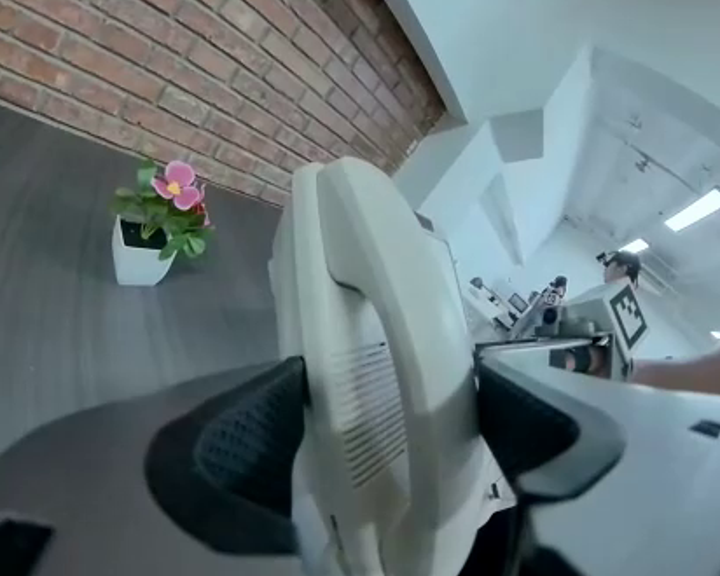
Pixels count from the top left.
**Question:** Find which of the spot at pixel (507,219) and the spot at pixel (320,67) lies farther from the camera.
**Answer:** spot at pixel (507,219)

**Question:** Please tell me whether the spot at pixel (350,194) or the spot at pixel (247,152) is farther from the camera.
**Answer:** spot at pixel (247,152)

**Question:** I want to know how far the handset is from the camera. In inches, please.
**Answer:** 3.1

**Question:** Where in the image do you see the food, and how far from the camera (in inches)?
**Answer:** No food in this image.

